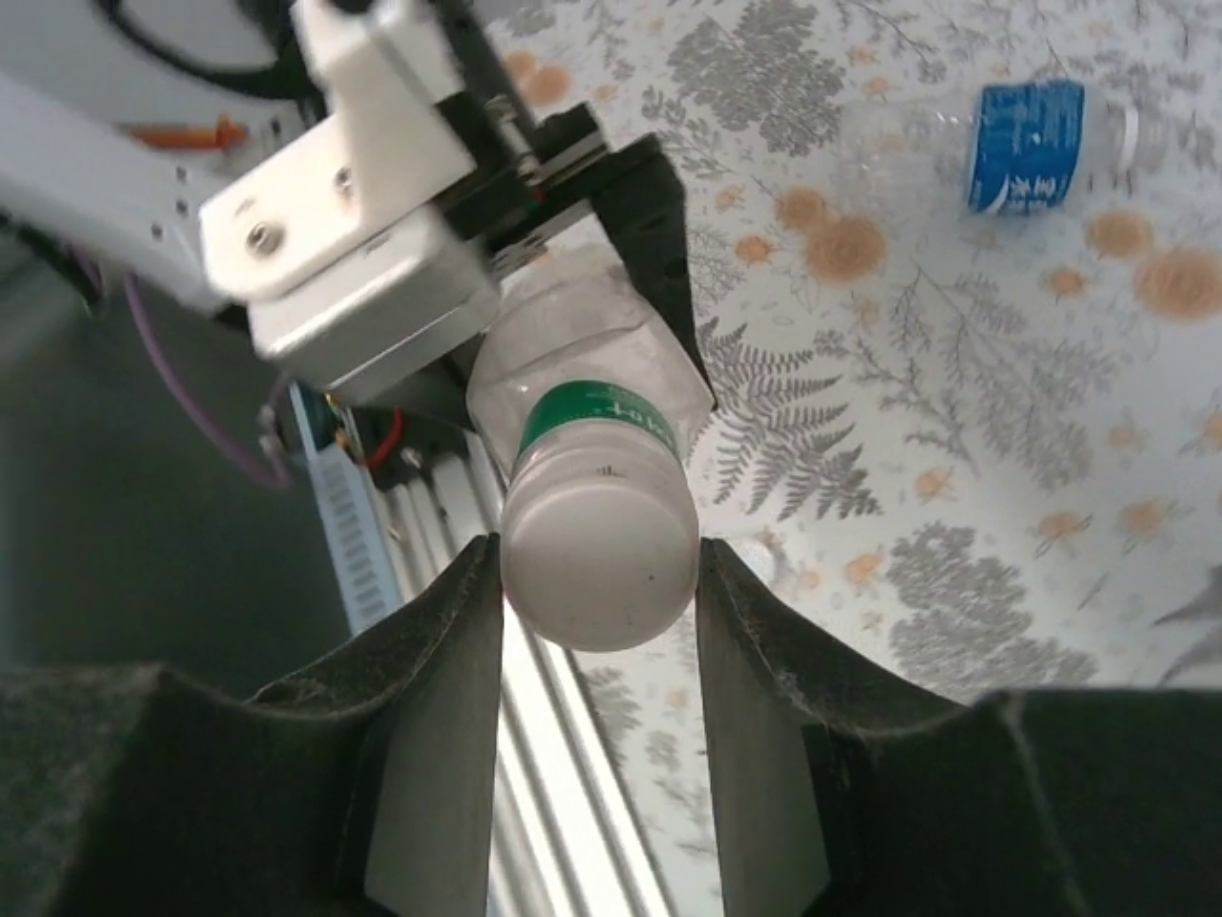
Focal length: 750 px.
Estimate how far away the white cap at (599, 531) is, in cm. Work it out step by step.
Real span ≈ 4.6 cm
Edge pixels: (599, 421), (599, 650)
Span in pixels = 650 − 421 = 229 px
Depth = focal length × real span ÷ span in pixels = 750 × 4.6 ÷ 229 = 15.1 cm
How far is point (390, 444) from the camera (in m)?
0.507
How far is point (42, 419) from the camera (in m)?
0.669
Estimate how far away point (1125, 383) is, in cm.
37.9
